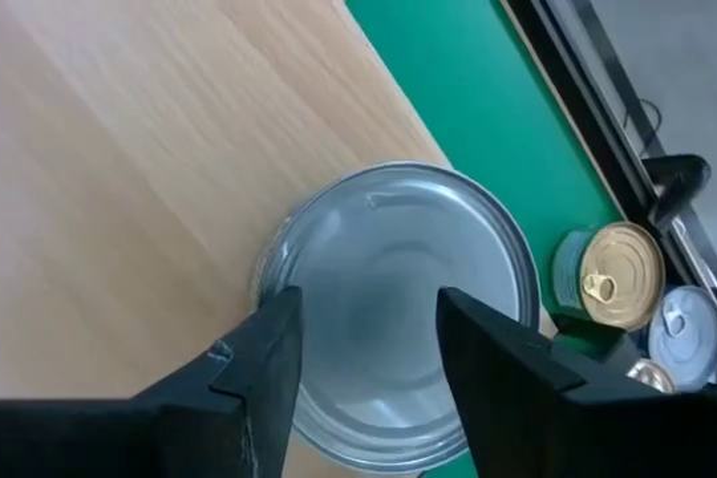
Relative to the gripper, the silver tin @ (688, 332) is on the right.
Sideways direction for the lid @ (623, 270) to reach alignment with the gripper, in image terms: left.
